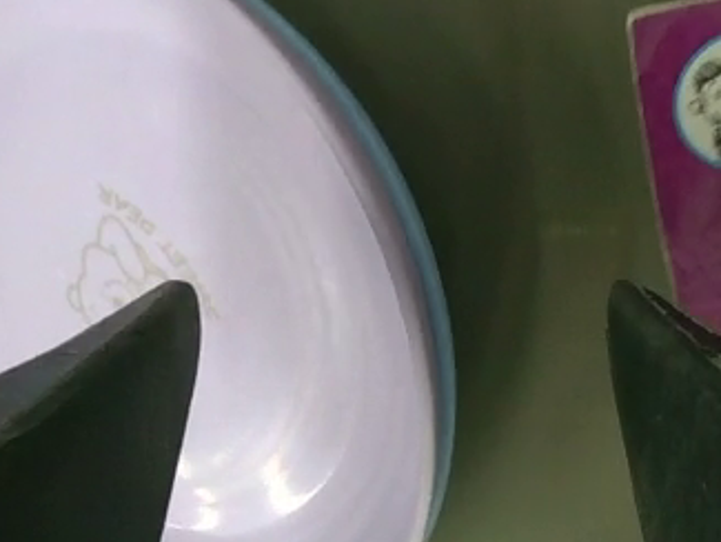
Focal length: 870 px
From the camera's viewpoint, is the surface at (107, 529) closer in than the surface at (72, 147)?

yes

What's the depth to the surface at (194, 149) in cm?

Its depth is about 20.6 centimeters.

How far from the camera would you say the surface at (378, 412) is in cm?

20.1 centimeters, roughly.

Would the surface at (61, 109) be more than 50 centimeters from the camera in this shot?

no

